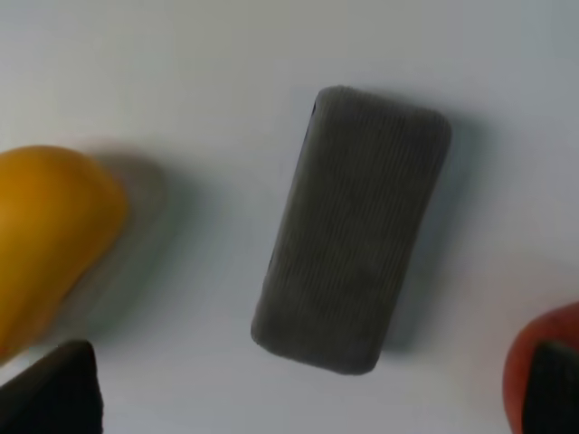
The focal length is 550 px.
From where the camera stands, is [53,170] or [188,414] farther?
[188,414]

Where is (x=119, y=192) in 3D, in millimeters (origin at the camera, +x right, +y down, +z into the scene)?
(-74, -11, 237)

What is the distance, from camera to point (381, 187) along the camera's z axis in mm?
234

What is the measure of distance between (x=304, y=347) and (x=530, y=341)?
3.86 inches

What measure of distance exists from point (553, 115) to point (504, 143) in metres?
0.024

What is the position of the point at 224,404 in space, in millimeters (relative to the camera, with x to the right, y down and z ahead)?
(-34, 95, 283)

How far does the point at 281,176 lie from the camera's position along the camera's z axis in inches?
10.08

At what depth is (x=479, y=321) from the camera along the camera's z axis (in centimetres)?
27.3

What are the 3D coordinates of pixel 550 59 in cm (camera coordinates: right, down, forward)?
(11.4, -7.0, 24.5)

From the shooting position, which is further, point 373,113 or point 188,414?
point 188,414

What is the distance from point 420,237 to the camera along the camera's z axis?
26.2 cm

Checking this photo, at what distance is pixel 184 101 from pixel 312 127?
0.061 m

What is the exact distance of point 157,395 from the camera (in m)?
0.281

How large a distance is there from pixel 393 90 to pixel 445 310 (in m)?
0.109

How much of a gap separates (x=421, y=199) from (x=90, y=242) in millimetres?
139

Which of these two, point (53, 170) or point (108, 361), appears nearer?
point (53, 170)

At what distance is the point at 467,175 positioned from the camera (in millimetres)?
256

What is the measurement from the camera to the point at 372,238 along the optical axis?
0.239 metres

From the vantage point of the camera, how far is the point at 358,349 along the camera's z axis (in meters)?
0.253

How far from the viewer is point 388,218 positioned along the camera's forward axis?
0.238m

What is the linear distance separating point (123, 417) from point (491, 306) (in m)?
0.193
